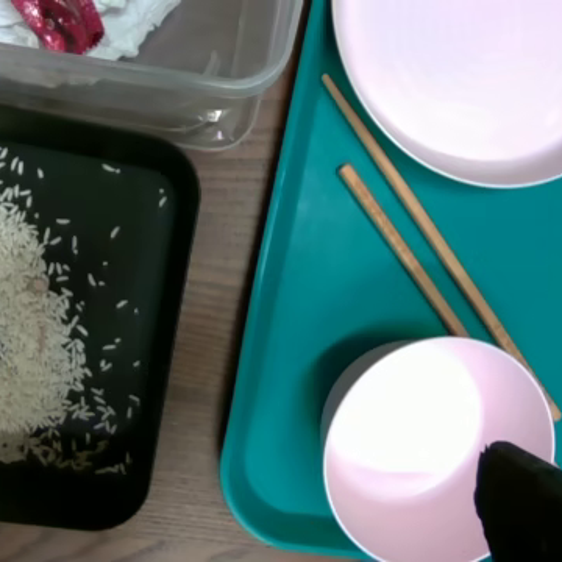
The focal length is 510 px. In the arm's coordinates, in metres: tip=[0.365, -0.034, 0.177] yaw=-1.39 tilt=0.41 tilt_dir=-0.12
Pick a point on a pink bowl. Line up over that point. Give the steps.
Pink bowl: at (434, 397)
Spot straight below the gripper: (191, 321)
Error right in the image ≈ 0.139 m
Error up in the image ≈ -0.043 m
Image right, in the arm's axes = (cos(yaw), sin(yaw)) = (cos(-1.39), sin(-1.39)) = (0.180, -0.984)
Image up, in the arm's axes = (-sin(yaw), cos(yaw)) = (0.984, 0.180)
Move = error right × image right + error up × image up = 0.139 × (0.180, -0.984) + (-0.043) × (0.984, 0.180) = (-0.017, -0.145) m
New position = tip + move = (0.365, -0.034) + (-0.017, -0.145) = (0.348, -0.179) m
Distance to move = √((-0.017)² + (-0.145)²) = 0.146 m
Already lined up (within 0.02 m)? 0.146 ≥ 0.02, so no
